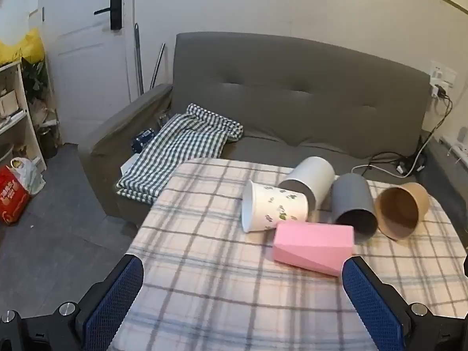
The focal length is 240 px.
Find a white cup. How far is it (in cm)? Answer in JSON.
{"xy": [267, 205], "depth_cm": 31.4}
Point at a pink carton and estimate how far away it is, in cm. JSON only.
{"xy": [315, 246], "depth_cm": 26.8}
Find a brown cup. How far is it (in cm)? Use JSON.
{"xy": [401, 207], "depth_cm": 38.9}
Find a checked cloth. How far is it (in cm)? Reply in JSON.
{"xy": [199, 132], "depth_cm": 90.0}
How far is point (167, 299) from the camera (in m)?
0.254
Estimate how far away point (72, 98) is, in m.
1.327
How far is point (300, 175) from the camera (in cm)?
35.6
